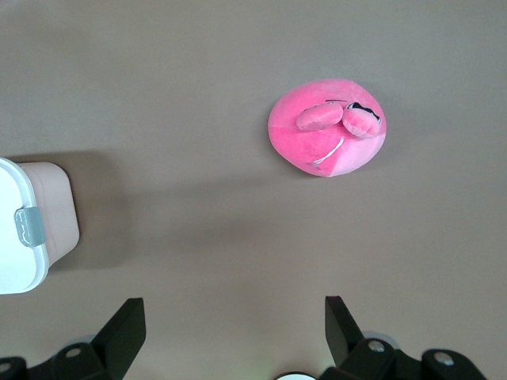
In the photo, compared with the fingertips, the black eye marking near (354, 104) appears higher.
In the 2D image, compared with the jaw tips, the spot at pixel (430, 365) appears lower.
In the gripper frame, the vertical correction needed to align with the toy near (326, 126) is 11.7cm up.
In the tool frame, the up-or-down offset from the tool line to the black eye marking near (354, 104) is 14.8cm up.
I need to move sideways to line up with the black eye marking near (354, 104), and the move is 15.0cm right.
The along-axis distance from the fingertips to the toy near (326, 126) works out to 26.2cm.
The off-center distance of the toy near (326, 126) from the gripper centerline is 10.9cm right.
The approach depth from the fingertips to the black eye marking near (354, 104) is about 27.4cm.
